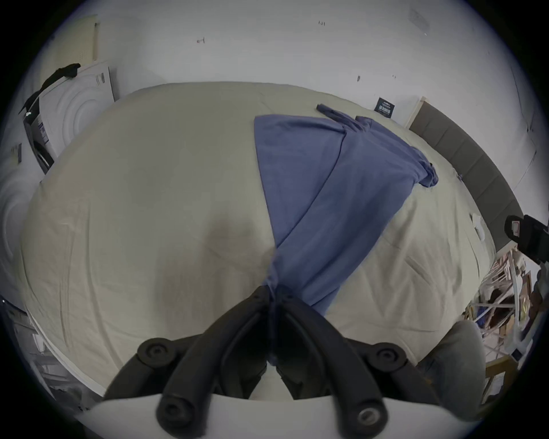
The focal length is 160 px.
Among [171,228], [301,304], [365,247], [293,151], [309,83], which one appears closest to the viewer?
[301,304]

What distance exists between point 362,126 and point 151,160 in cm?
49.8

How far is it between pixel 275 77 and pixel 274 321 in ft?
3.558

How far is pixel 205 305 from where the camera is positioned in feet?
0.383

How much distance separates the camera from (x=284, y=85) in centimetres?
65.4

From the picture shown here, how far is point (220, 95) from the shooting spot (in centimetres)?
40.5

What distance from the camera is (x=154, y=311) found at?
10.2 centimetres

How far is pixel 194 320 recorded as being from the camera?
10.8 cm

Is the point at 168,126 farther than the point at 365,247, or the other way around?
the point at 168,126

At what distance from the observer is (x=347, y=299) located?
136mm

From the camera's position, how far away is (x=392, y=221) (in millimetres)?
207

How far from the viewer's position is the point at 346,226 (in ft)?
0.589

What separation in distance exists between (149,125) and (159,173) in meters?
0.220

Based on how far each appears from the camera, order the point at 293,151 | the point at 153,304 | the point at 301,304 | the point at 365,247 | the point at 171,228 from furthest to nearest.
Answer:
the point at 293,151 → the point at 365,247 → the point at 171,228 → the point at 153,304 → the point at 301,304

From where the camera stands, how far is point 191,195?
0.573ft

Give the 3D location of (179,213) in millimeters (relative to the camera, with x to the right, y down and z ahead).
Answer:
(-106, -7, 159)

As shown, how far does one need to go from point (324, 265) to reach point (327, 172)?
0.147m

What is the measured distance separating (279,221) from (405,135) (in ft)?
3.142

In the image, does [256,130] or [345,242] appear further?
[256,130]

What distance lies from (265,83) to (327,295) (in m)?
0.922

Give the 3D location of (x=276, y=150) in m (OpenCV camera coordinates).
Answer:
(0.002, -0.111, 0.245)

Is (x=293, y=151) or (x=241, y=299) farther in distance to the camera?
(x=293, y=151)

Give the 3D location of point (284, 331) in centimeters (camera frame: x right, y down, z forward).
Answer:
(0.6, 6.3, 7.8)
